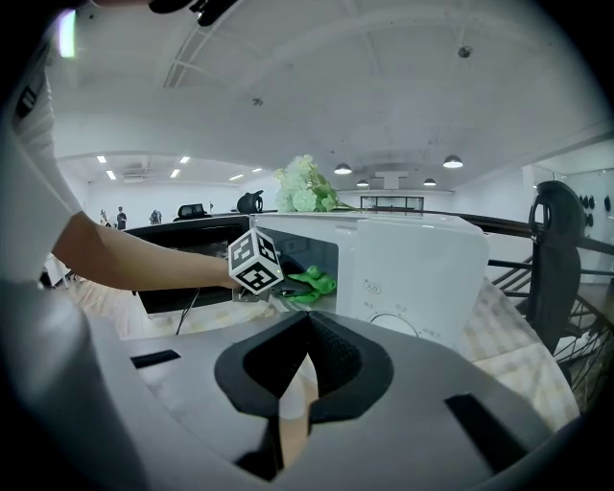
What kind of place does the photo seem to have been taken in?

It was taken indoors, in a large room with white walls and a white ceiling.

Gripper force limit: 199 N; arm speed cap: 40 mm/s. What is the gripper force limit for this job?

The gripper force limit is 199 N.

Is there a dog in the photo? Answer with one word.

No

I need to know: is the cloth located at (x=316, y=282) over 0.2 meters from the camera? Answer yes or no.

yes

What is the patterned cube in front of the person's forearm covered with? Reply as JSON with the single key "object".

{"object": "black and white square markers"}

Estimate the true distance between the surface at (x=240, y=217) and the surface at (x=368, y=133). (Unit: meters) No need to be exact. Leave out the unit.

5.0

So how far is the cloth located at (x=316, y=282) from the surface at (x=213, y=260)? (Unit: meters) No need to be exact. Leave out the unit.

0.2

